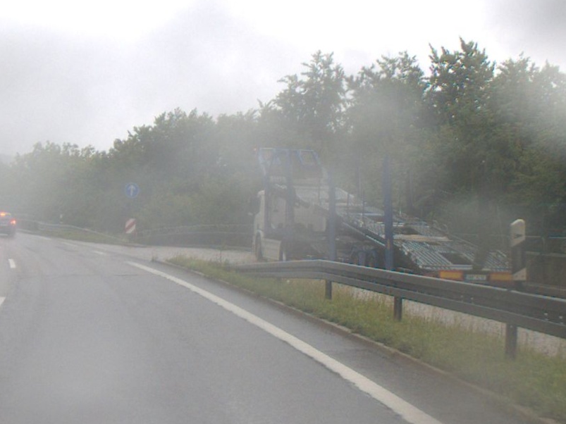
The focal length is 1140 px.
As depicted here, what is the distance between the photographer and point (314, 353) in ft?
42.1

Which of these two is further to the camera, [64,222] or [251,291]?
[64,222]

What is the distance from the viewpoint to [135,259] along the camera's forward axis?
59.0 m

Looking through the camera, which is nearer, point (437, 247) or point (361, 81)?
point (437, 247)

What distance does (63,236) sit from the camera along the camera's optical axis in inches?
2765

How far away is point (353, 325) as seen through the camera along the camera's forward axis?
15040 mm

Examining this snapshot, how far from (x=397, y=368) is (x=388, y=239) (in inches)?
701

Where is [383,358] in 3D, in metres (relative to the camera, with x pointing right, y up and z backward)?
(1.08, -1.53, -12.62)

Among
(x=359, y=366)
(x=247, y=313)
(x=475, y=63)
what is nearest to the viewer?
(x=359, y=366)

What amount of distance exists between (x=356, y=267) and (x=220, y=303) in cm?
1211

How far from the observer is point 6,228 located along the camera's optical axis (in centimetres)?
6954

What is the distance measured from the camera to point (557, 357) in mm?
11120

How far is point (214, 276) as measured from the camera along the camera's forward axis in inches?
1092

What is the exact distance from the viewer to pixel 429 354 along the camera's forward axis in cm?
1190

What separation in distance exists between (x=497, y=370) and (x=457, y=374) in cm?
44

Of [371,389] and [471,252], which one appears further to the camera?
[471,252]

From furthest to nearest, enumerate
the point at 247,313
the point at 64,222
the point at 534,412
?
the point at 64,222 > the point at 247,313 > the point at 534,412

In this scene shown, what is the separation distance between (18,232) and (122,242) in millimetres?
13431

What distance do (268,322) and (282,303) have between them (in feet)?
10.9

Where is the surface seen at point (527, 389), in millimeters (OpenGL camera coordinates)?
(1934, -1345, -9302)

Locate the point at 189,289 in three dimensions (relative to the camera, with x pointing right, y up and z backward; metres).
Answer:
(-1.97, -1.56, -24.03)

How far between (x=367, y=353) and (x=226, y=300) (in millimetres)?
8316

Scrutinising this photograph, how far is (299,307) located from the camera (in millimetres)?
18127
